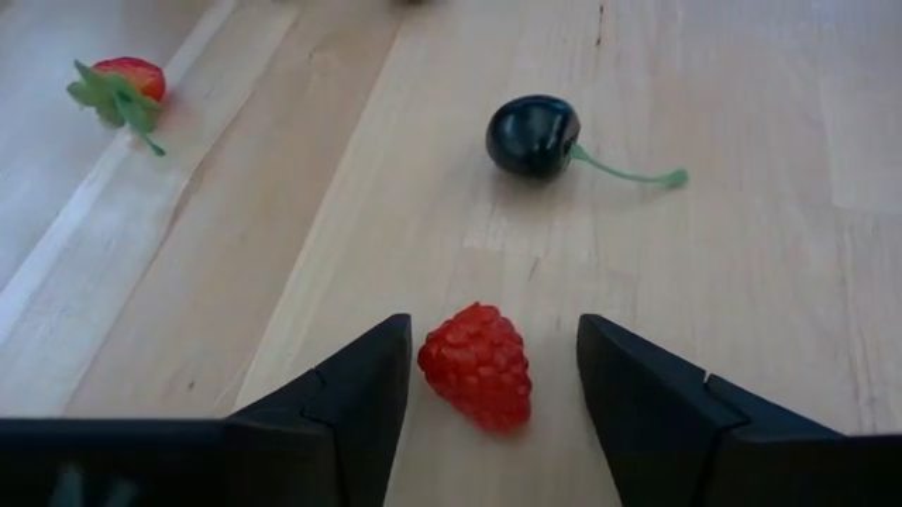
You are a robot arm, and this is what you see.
Which sits nearest the claw tips: the red raspberry at (479,365) or the strawberry at (126,80)? Answer in a sentence.
Of the two candidates, the red raspberry at (479,365) and the strawberry at (126,80), the one nearest the TCP is the red raspberry.
Along the approach vector, what's the offset from the TCP to the dark cherry at (533,137)? Answer in a sentence.
Measured along the approach axis, the fingertips are short of the dark cherry at (533,137) by 25 mm.
Give me the side offset to the dark cherry at (533,137), measured from the fingertips. Answer in a sentence.
I need to move sideways to line up with the dark cherry at (533,137), and the move is 10 mm right.
wrist view, how much up or down to line the jaws with the dark cherry at (533,137)? Answer in a sentence.
Aligning the fingers with the dark cherry at (533,137), as seen in the wrist camera, takes a vertical move of 45 mm up.
